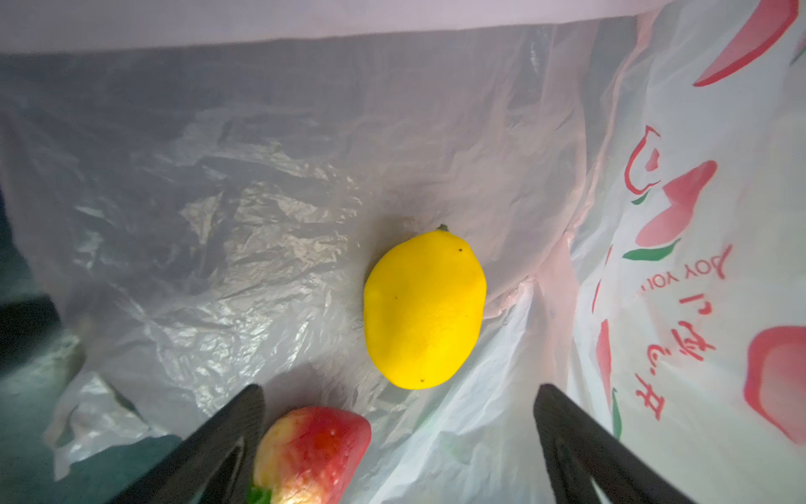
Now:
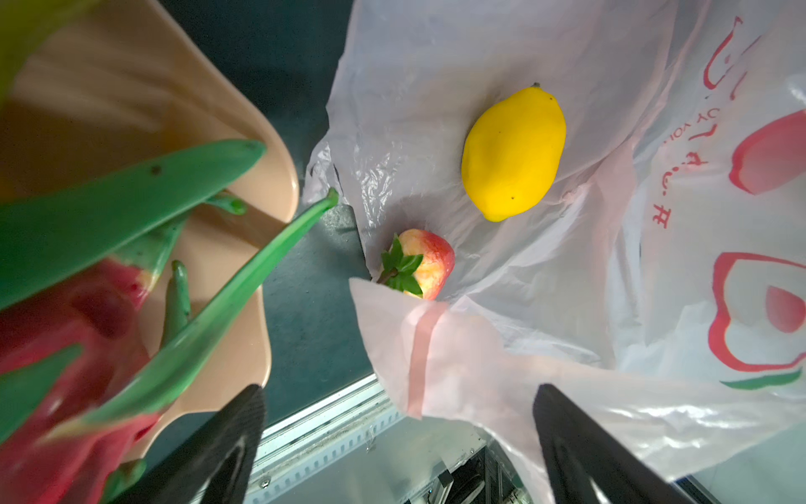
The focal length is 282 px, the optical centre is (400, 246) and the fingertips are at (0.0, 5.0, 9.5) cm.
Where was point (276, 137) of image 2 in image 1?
out of view
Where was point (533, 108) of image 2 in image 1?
[438, 266]
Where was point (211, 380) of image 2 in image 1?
out of view
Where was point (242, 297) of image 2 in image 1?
out of view
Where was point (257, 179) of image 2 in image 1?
out of view
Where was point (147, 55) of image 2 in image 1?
out of view
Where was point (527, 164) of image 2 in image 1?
[435, 343]
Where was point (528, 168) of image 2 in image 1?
[437, 346]
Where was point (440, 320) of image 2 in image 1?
out of view
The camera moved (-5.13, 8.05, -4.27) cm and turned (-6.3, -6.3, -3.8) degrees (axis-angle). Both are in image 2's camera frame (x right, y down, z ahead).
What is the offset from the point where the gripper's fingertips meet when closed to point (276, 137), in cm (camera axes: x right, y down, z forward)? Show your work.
In image 1: out of view, so can't triangulate
Estimated depth ≈ 8.6 cm
Right of the camera ≈ -3.8 cm
Down from the camera ≈ -3.1 cm
From the fingertips = (right, down, depth) − fingertips = (-3.8, -3.1, 8.6) − (0.0, 5.0, 9.5) = (-3.8, -8.1, -0.9) cm
Between the fingers? no
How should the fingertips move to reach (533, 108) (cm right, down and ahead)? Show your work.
In image 1: (438, 266)
Lens distortion: small, but non-square pixels can throw off triangulation
Estimated depth ≈ 17.8 cm
Right of the camera ≈ 8.4 cm
Down from the camera ≈ -8.1 cm
From the fingertips = (right, down, depth) − fingertips = (8.4, -8.1, 17.8) − (0.0, 5.0, 9.5) = (8.4, -13.1, 8.3) cm
Between the fingers? no
